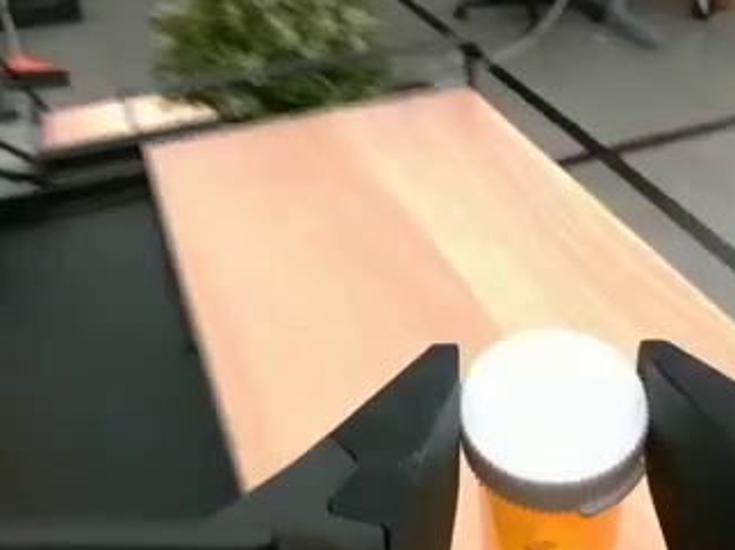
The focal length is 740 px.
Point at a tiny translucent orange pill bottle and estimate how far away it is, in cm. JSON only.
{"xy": [554, 401], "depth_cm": 9.9}
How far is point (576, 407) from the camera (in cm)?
9.8
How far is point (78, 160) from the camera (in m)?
0.622
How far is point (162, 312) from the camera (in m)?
0.500
